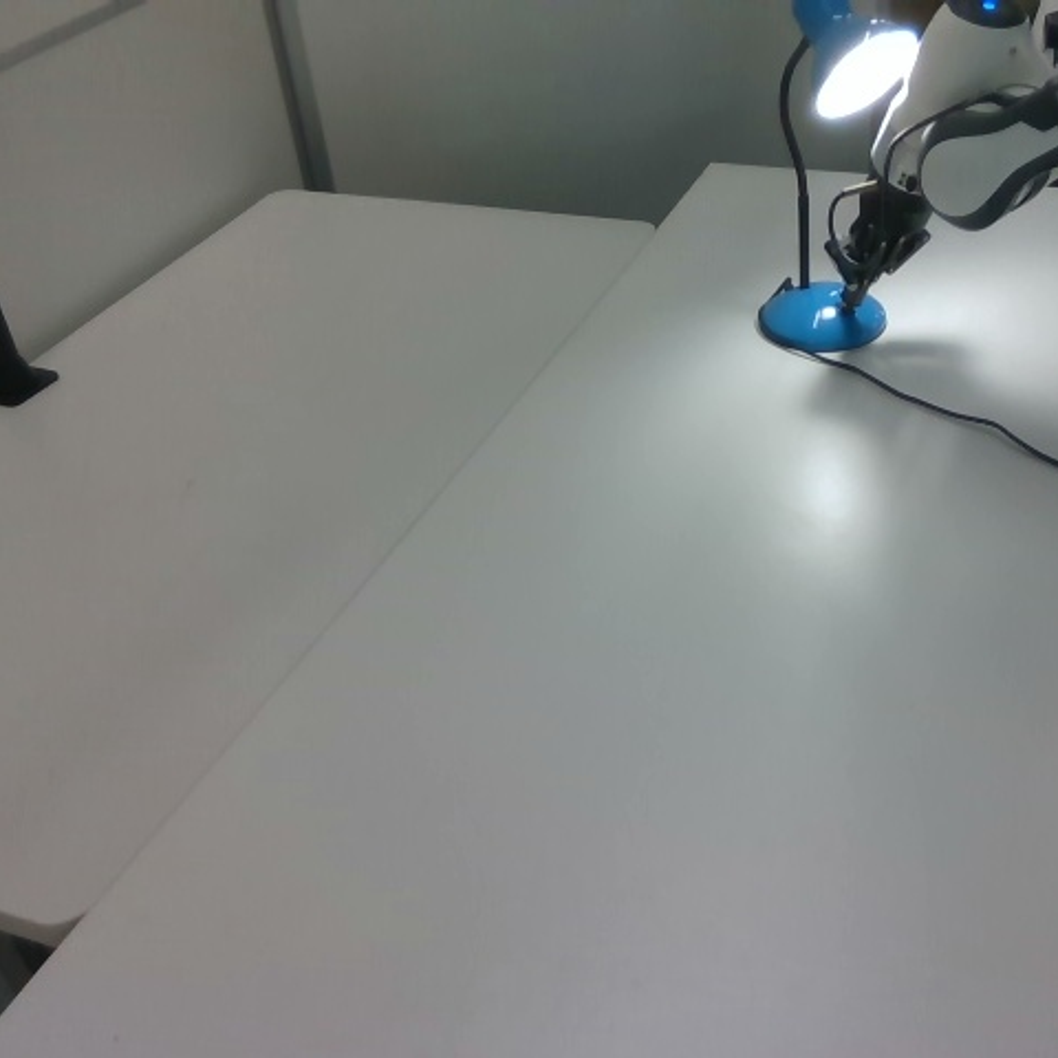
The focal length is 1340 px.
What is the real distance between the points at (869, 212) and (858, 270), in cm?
9.0
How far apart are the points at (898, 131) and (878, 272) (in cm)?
19.2
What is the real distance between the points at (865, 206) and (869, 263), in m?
0.071
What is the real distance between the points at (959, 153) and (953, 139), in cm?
1.4
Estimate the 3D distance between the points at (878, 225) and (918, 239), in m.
0.092
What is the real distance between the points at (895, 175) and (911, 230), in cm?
7.4
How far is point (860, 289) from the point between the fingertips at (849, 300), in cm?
3.1
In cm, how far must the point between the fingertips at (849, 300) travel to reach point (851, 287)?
3.2
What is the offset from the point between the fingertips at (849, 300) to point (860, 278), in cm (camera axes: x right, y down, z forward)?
0.4, -1.5, -4.9
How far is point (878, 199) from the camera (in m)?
1.328
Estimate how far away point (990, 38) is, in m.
1.168
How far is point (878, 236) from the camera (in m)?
1.374
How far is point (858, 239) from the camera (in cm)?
136.4
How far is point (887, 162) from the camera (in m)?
1.290
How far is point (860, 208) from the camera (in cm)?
135.5
